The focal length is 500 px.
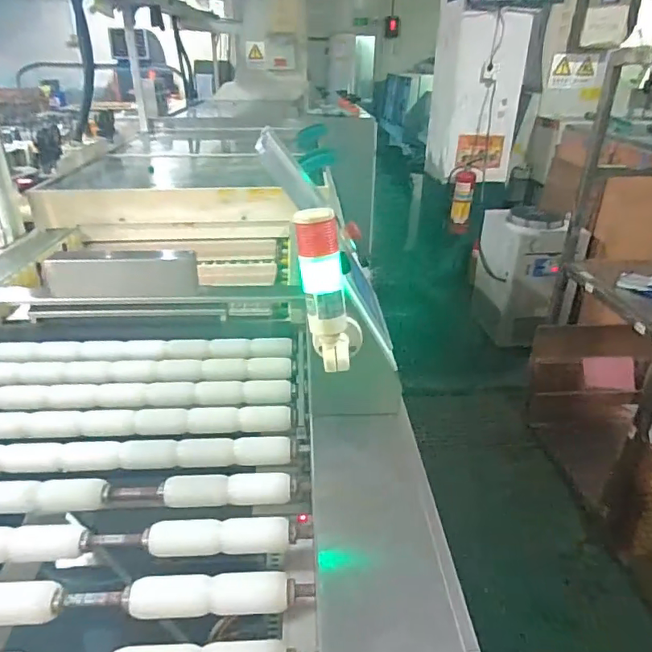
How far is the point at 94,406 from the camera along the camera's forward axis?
91.5cm

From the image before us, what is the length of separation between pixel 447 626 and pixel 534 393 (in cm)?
167.5

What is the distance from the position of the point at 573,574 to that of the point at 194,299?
1.541 metres

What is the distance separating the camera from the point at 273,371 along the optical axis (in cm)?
101.2

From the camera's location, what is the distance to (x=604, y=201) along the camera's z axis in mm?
2301

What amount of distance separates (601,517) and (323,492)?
4.751 ft

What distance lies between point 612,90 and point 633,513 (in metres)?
1.289

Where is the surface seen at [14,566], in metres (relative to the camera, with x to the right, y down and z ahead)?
(-0.414, 0.319, 0.668)

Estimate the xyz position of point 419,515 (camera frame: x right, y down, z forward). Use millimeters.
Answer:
(113, 228, 604)

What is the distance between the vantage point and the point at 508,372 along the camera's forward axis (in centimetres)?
259.6

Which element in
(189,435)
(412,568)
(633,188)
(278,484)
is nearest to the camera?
(412,568)

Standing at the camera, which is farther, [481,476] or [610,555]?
[481,476]

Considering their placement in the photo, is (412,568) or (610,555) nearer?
(412,568)

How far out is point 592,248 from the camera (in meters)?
2.355

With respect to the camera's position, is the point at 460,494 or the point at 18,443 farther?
the point at 460,494

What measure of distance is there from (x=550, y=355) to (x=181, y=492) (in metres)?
1.656

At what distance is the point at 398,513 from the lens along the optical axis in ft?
1.997

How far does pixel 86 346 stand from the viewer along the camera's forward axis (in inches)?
42.39

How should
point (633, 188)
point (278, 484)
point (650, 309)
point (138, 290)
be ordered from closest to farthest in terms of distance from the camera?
1. point (278, 484)
2. point (138, 290)
3. point (650, 309)
4. point (633, 188)

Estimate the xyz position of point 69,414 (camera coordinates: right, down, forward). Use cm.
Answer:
(-44.2, 15.3, 86.7)

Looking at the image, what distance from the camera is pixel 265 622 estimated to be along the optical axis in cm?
86.5

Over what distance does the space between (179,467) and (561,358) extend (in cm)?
164.3

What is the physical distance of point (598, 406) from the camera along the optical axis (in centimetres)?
177.9
